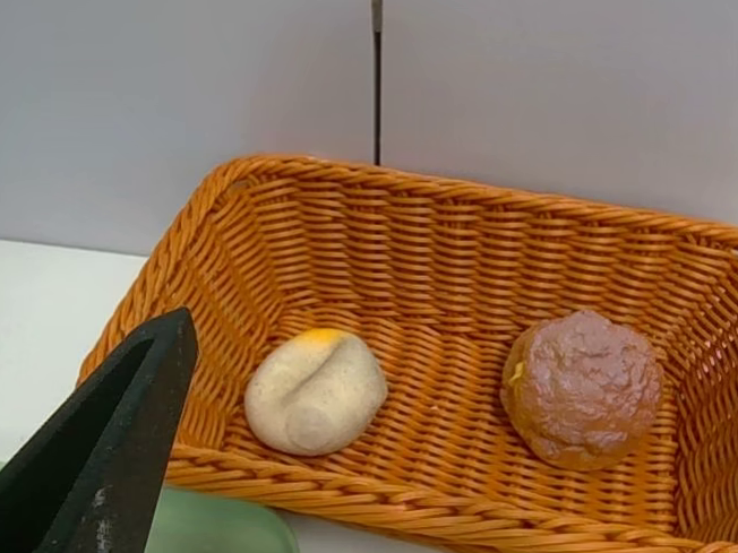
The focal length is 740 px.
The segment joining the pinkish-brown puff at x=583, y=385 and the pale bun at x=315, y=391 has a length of 0.12 m.
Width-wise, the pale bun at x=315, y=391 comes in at 0.07 m.
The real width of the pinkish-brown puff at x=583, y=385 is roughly 0.07 m.
